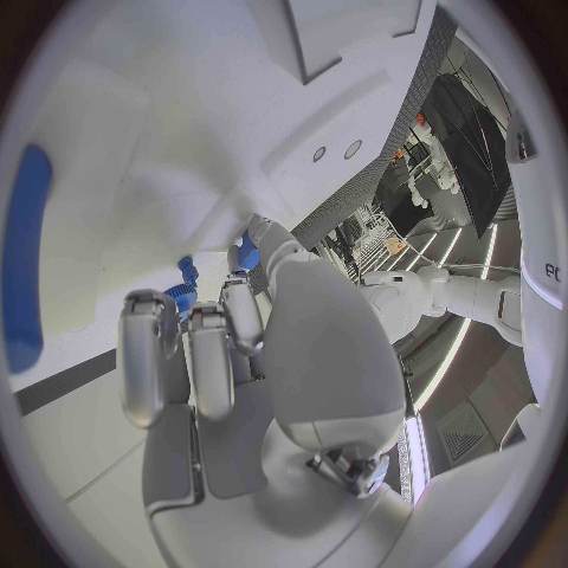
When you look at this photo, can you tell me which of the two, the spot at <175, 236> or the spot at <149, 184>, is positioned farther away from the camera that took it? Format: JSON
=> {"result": "spot at <175, 236>"}
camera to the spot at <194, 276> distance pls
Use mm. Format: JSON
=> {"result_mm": 127}
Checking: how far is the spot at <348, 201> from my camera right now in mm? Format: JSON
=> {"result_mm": 363}
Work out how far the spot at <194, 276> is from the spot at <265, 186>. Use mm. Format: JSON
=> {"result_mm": 84}
